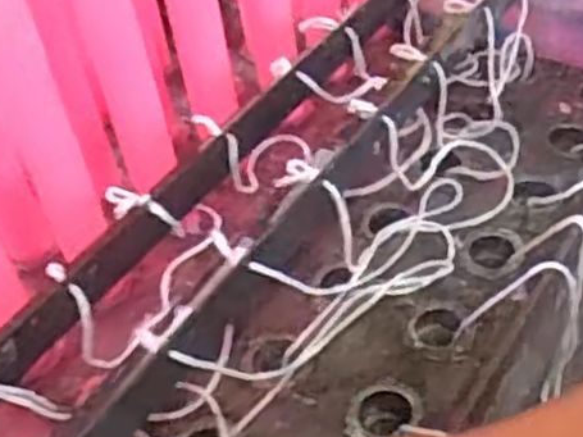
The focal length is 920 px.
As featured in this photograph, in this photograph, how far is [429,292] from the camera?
0.429 m

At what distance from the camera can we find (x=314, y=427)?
380 mm

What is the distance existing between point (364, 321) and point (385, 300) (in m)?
0.016

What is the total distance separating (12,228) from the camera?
463mm

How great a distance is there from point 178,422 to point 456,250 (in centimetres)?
15.4

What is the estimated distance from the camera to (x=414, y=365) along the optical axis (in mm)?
397

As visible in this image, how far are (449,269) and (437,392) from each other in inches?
2.63

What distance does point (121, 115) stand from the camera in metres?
0.444

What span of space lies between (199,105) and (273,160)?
5.6 cm

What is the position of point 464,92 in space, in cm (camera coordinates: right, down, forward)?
(10.2, -7.4, 53.5)

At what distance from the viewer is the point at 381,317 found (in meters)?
0.417

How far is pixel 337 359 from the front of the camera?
15.78 inches

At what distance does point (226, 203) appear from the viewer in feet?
1.603

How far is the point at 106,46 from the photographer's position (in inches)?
16.44

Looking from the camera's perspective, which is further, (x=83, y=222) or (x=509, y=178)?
(x=509, y=178)

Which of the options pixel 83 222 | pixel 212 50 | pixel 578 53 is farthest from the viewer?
pixel 578 53

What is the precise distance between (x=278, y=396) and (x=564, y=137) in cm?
22.9

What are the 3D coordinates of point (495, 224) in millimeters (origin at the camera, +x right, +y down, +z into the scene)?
(102, 3, 454)

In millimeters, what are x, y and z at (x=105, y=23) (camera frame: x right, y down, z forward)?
(-80, -85, 408)

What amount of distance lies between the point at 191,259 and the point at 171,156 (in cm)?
5.1

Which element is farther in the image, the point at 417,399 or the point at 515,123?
the point at 515,123

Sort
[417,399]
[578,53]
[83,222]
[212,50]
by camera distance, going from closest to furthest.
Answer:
[417,399]
[83,222]
[212,50]
[578,53]

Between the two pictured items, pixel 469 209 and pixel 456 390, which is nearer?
pixel 456 390
